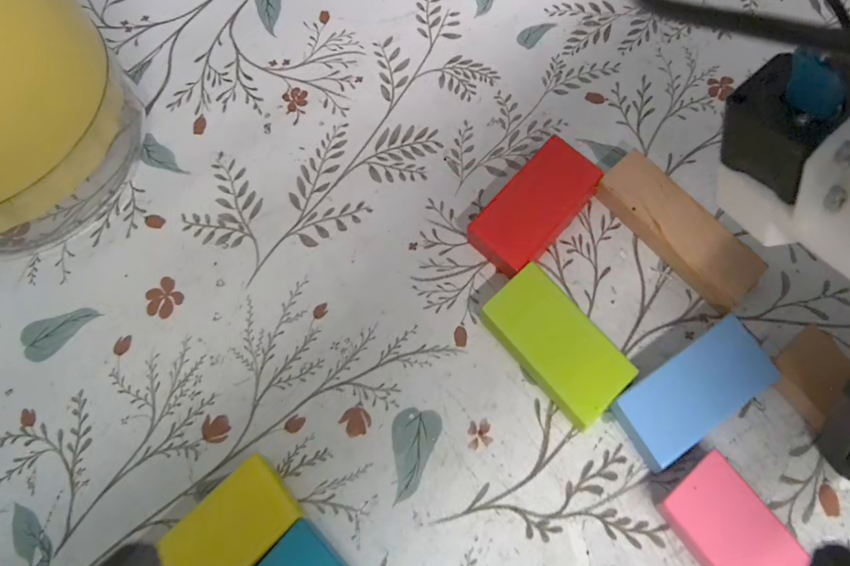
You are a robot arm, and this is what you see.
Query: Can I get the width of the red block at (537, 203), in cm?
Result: I'd say 3.1 cm.
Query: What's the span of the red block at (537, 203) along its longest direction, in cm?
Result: Looks like 6.2 cm.
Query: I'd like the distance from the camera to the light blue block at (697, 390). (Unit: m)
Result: I'd say 0.259 m.
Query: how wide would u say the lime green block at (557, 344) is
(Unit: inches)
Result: 1.2 in
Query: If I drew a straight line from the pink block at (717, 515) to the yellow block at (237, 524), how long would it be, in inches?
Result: Somewhere around 6.8 in.
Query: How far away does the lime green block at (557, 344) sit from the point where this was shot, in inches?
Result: That's 10.6 in.
